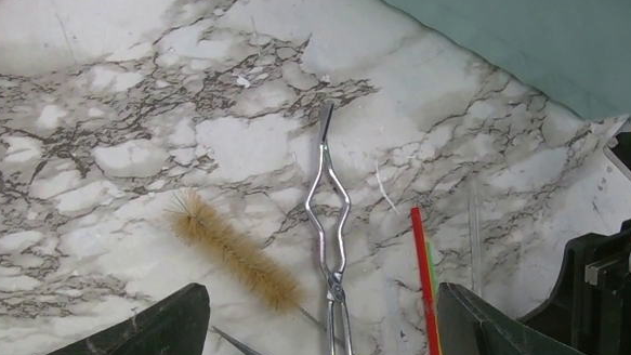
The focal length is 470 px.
Q: What's the camera depth reading for the teal bin?
(A) 38 centimeters
(B) 26 centimeters
A: (B) 26 centimeters
Q: How much jaw opening does the brown-bristle brush at (204, 229) require?
(A) 1 centimeter
(B) 2 centimeters
(C) 5 centimeters
A: (B) 2 centimeters
Q: What's the overall length of the brown-bristle brush at (204, 229)?
(A) 10 centimeters
(B) 5 centimeters
(C) 3 centimeters
(D) 2 centimeters
A: (A) 10 centimeters
